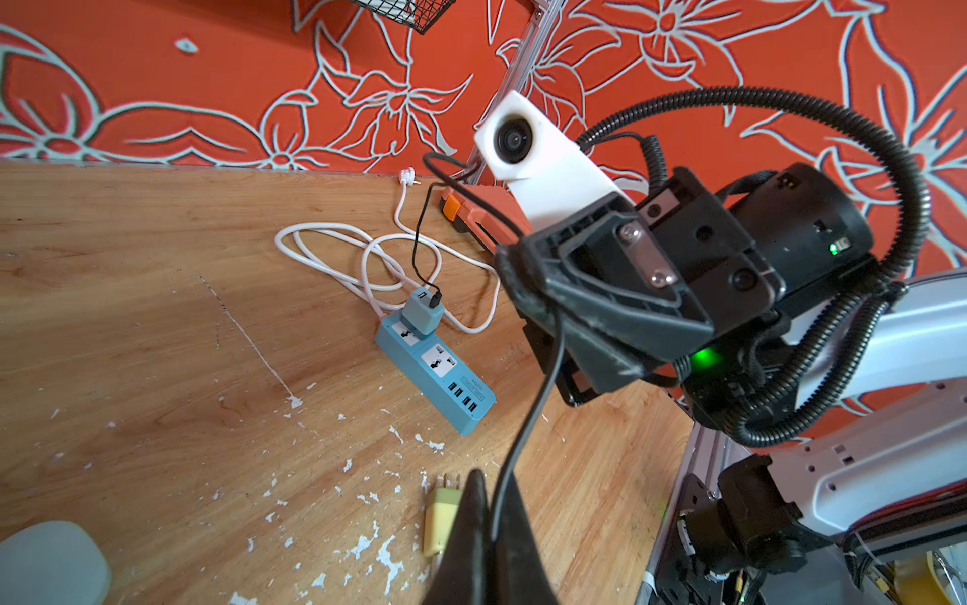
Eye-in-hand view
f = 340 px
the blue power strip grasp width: 5.5 cm
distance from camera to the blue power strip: 39.1 cm
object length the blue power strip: 15.7 cm
